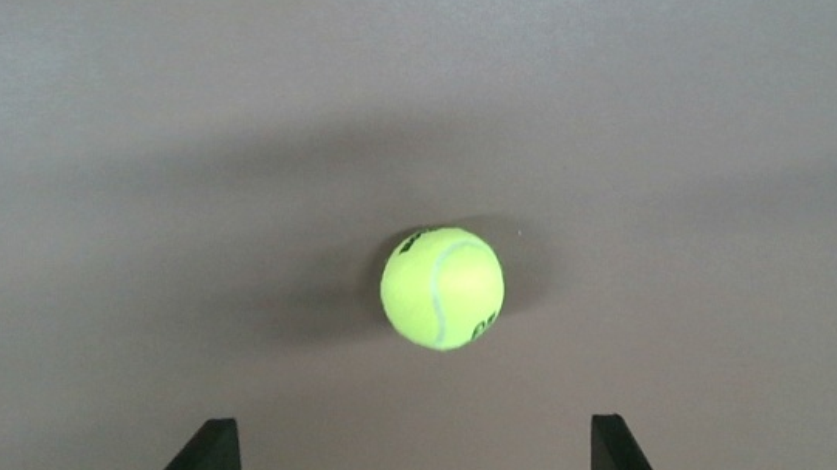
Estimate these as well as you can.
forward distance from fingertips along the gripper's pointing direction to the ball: 6.4 in.
